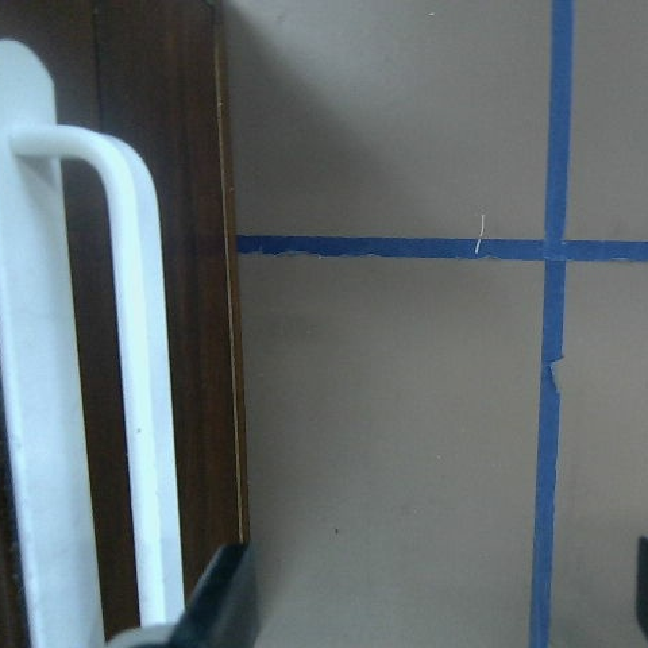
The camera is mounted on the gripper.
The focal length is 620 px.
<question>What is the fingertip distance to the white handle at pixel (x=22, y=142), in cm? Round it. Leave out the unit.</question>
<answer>15</answer>
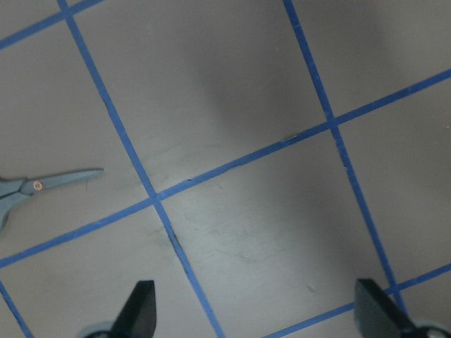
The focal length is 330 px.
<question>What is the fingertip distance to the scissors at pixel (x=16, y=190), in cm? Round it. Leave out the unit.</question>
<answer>37</answer>
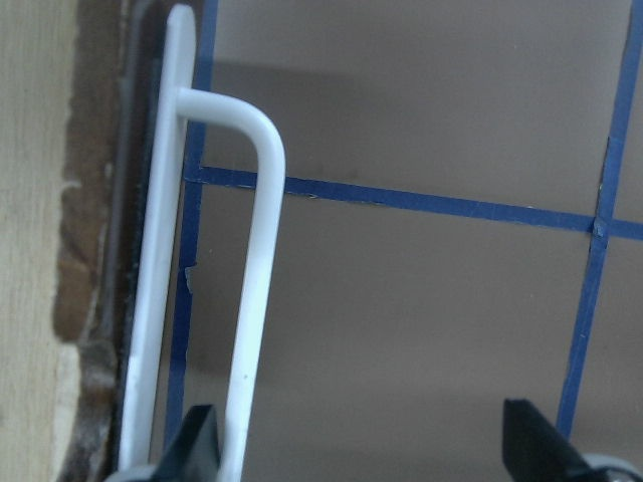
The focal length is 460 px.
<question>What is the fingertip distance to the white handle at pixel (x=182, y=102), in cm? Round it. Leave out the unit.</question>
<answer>11</answer>
